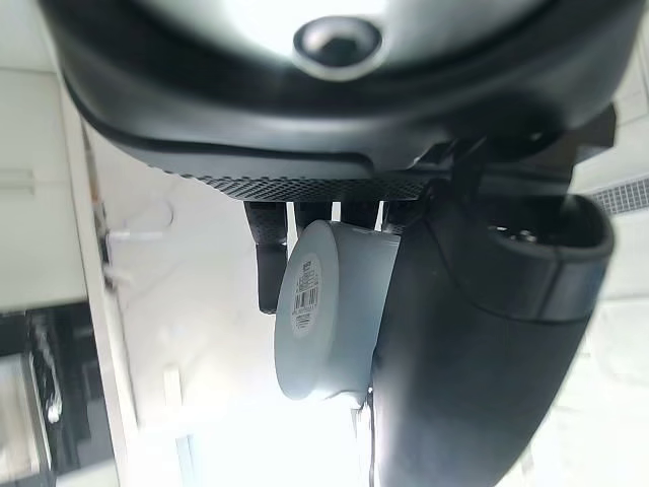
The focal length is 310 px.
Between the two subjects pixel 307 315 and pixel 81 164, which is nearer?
pixel 307 315

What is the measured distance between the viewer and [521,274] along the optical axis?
5.4 cm

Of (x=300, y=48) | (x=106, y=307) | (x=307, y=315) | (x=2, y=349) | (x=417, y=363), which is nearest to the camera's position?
(x=300, y=48)

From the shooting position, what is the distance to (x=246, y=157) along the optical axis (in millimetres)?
63

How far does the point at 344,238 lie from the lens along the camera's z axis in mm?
96

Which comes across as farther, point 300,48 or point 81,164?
point 81,164

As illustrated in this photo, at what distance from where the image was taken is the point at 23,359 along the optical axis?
2.475ft

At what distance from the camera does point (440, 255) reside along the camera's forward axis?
6.1cm

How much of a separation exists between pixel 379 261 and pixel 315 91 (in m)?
0.05

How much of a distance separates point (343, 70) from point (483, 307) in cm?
4.8

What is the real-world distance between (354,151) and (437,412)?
5.8cm

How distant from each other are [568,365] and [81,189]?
137.2 centimetres

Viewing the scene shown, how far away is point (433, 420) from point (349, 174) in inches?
2.28

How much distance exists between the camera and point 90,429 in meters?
0.97

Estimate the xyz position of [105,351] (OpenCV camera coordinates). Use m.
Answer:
(-0.768, 0.315, 1.019)

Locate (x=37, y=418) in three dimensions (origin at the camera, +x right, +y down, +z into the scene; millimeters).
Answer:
(-745, 401, 748)

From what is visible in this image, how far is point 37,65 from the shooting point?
1.04 metres

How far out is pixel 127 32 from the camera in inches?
1.79

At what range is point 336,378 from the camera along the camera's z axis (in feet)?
0.28

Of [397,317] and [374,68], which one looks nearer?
[374,68]

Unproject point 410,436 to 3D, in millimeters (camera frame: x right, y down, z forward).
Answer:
(17, 42, 72)

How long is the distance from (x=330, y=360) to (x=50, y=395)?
1.28m

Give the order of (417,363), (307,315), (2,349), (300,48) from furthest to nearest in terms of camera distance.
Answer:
(2,349) → (307,315) → (417,363) → (300,48)
